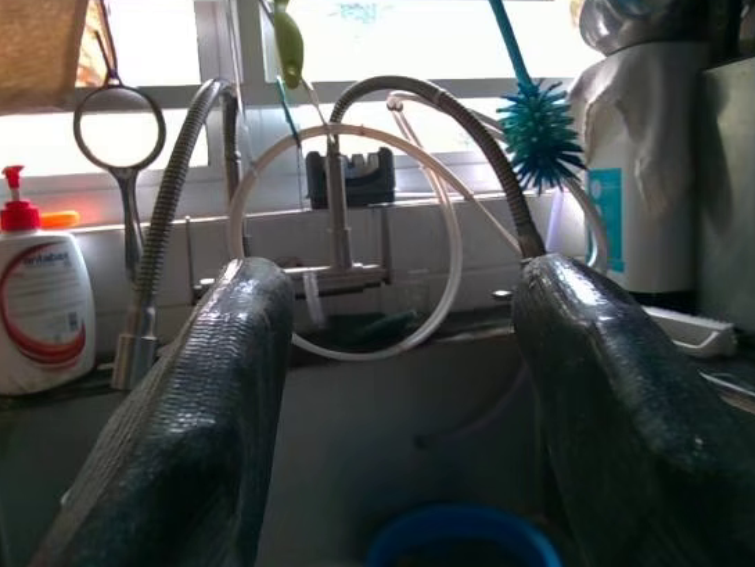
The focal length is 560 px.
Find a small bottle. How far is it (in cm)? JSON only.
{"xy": [32, 308], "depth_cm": 44.7}
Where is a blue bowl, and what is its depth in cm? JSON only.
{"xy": [428, 526], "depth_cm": 53.5}
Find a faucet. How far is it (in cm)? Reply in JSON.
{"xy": [136, 345], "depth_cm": 33.3}
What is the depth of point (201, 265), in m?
0.51
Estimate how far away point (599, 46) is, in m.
0.54
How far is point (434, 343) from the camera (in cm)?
53.6
